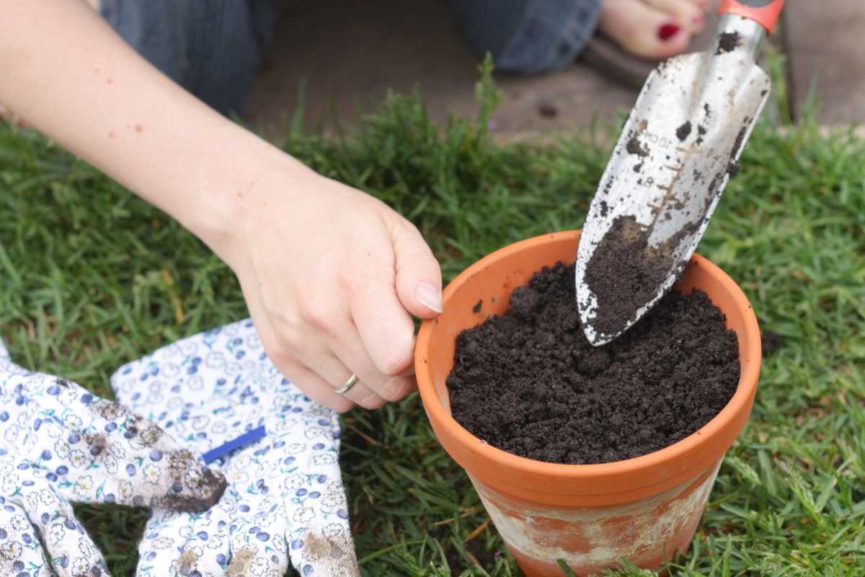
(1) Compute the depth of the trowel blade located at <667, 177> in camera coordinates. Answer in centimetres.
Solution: 69.8 cm
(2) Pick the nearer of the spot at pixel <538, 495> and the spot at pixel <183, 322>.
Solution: the spot at pixel <538, 495>
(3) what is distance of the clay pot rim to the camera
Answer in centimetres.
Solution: 59.2 cm
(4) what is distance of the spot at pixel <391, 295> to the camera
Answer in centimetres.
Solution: 64.8 cm
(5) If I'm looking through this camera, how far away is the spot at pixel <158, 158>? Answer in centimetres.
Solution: 72.5 cm
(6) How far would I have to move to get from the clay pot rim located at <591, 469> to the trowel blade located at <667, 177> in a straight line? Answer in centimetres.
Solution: 17.4 cm
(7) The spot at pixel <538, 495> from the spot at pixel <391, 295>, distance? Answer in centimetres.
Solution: 11.4 cm
